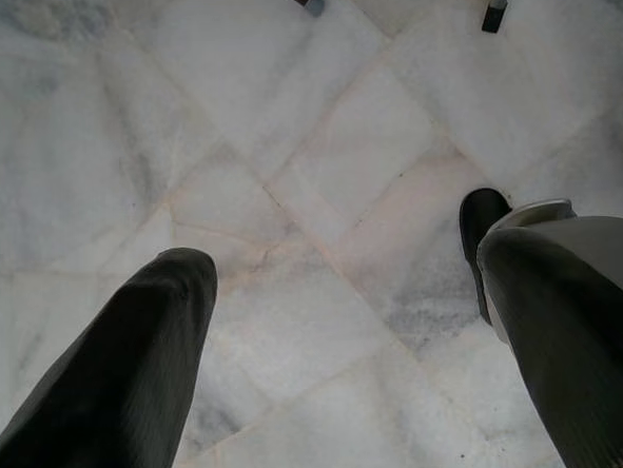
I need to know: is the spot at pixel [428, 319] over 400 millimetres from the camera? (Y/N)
Y
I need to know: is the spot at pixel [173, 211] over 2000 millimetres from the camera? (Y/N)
N
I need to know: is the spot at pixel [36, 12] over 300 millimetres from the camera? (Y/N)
Y
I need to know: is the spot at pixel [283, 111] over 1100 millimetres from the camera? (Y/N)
N
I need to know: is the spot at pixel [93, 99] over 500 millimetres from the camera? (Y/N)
Y
